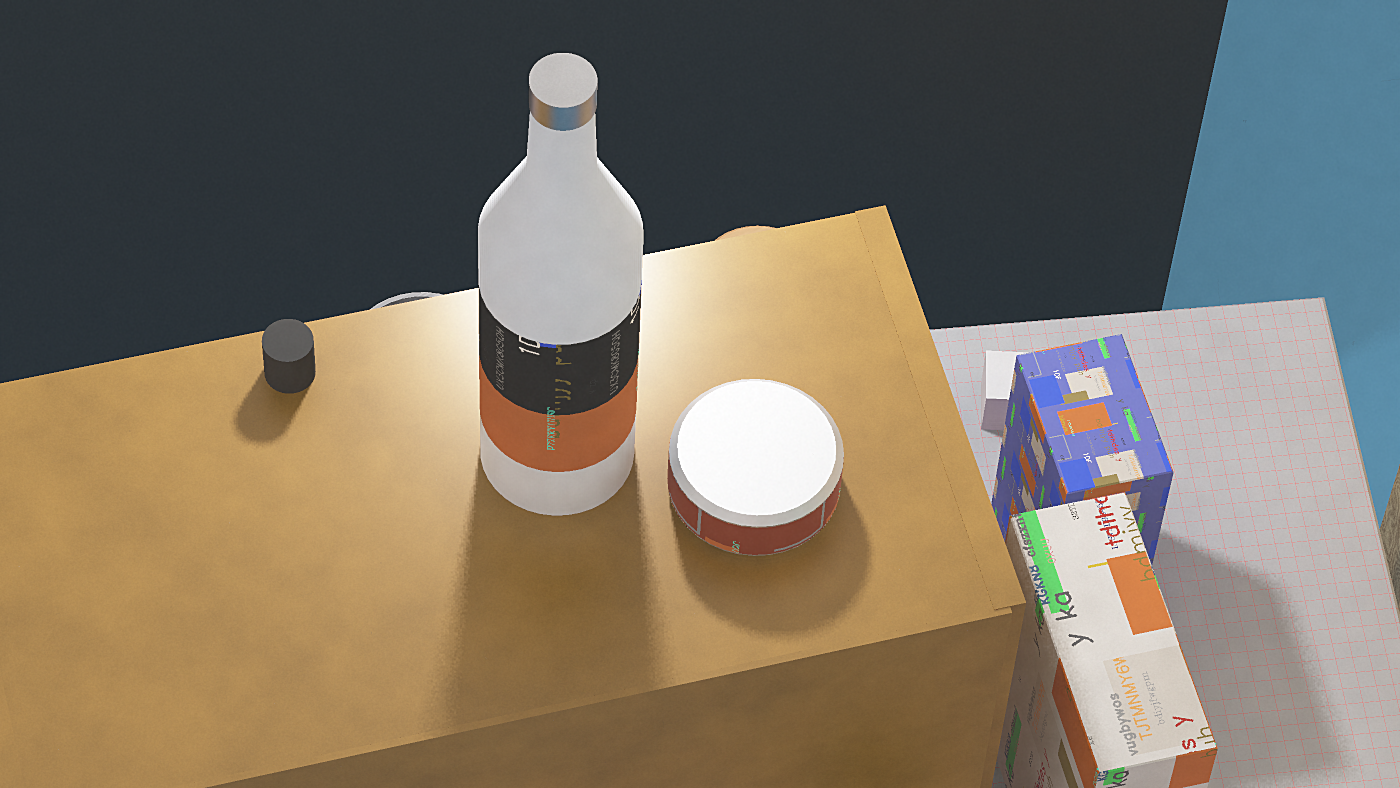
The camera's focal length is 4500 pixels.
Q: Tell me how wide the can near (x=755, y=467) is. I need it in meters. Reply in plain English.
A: Probably around 0.08 m.
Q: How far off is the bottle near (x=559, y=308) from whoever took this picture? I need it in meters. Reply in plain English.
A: The bottle near (x=559, y=308) sits about 2.05 m away.
